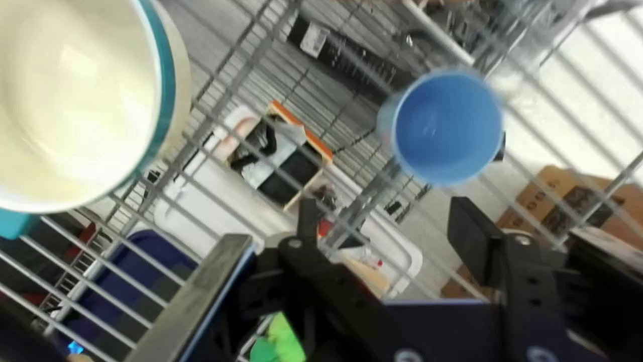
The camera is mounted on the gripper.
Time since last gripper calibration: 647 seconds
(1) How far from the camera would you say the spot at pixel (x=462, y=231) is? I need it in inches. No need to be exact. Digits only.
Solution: 6
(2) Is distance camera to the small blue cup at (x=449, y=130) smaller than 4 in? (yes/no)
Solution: No.
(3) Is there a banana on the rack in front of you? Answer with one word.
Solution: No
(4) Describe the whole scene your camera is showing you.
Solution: I am looking down at a metal wire rack, with my dark gripper fingers at the bottom of the view. A large cream-coloured container with a teal rim is at the upper left, and a blue cup is right of centre. Through the wires I can see a white bin holding assorted items, and some brown cardboard to the right.
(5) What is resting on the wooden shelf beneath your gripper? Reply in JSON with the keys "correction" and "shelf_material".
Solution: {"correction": "The shelf is not wooden; it is an open wire rack.", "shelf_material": "metal wire"}
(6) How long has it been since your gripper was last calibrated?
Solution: It has been 647 seconds since my gripper was last calibrated.
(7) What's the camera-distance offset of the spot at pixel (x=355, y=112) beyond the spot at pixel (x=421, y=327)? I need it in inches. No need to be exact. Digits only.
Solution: 30
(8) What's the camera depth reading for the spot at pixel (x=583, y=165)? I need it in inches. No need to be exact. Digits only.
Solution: 36
